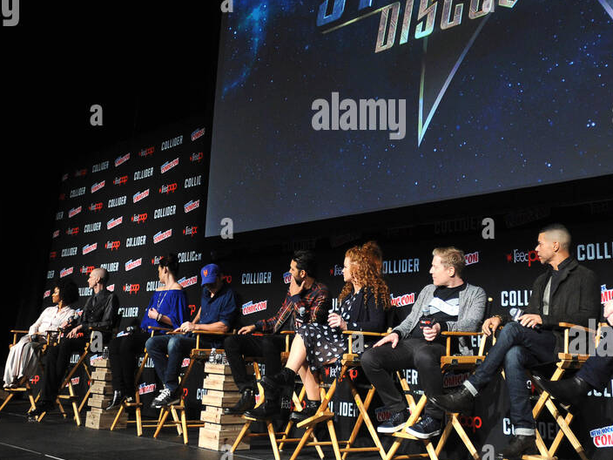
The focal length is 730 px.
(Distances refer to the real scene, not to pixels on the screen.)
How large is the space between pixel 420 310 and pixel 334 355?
0.62m

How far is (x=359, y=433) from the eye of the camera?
5.26 meters

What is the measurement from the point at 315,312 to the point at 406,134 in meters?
1.35

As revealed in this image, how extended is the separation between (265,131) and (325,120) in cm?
81

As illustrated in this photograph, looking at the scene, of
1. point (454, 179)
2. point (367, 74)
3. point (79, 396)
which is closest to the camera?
point (454, 179)

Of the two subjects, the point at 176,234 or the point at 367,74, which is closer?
the point at 367,74

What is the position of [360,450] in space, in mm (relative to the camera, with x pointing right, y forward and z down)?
(336, 4646, 1345)

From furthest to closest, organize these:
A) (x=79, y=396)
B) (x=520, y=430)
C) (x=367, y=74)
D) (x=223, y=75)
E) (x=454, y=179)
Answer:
(x=79, y=396), (x=223, y=75), (x=367, y=74), (x=454, y=179), (x=520, y=430)

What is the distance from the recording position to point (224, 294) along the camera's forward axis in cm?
585

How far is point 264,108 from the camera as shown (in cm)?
634

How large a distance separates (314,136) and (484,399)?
238 centimetres

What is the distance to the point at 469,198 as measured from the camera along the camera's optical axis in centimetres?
439

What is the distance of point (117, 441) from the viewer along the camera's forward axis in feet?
17.4

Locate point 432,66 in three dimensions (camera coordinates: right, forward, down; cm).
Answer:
(84, 479, -109)

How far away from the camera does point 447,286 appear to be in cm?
425

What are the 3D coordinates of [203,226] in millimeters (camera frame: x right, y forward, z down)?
(-987, 7179, -48)

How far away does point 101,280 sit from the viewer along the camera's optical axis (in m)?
7.39

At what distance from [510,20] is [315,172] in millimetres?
1989

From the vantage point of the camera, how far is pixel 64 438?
536cm

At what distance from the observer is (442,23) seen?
4736mm

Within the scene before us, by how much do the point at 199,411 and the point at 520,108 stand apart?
457cm

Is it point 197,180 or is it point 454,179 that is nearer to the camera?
point 454,179
